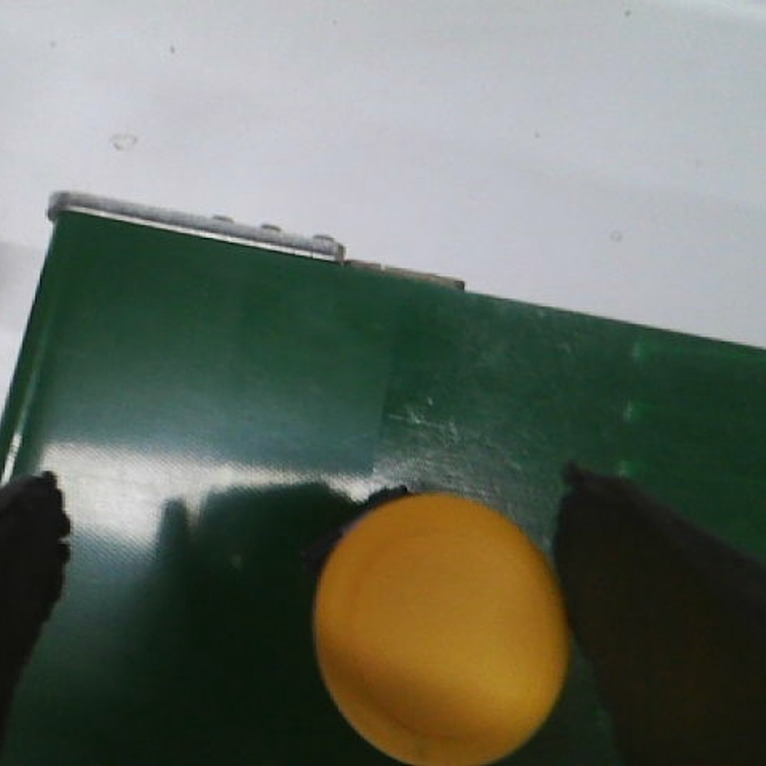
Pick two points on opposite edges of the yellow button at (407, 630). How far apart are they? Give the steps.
True size: about 3.6 cm
Endpoints: (315, 630), (567, 630)
Size in the image = 567 - 315 = 252 px
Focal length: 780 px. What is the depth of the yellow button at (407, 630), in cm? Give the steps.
Distance from the camera = focal length * true size / size in the image = 780 * 3.6 / 252 = 11.1 cm
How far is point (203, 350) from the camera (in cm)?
20.1
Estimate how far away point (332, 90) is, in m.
0.29
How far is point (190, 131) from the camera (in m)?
0.29
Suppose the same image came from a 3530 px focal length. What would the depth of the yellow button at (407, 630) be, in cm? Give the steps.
Distance from the camera = focal length * true size / size in the image = 3530 * 3.6 / 252 = 50.4 cm
